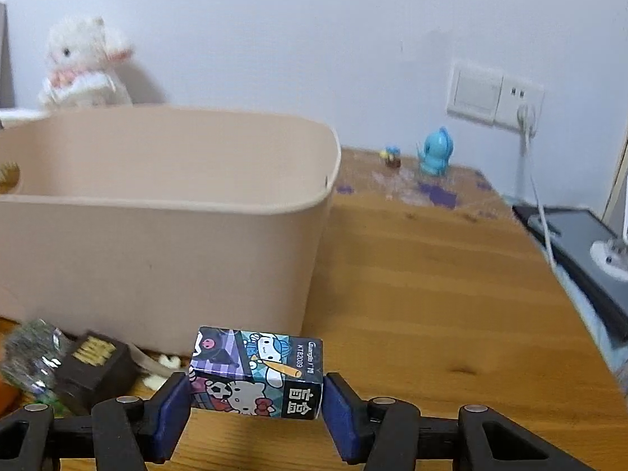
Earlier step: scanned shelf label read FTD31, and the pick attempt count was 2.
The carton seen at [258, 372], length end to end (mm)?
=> around 43 millimeters
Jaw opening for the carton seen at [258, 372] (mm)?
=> around 29 millimeters
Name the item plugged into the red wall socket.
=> The socket is white, not red; a white plug is in it
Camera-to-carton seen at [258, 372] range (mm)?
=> around 133 millimeters
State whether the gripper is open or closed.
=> Closed around a small box
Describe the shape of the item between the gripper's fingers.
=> Rectangular box
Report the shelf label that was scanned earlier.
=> FTD31
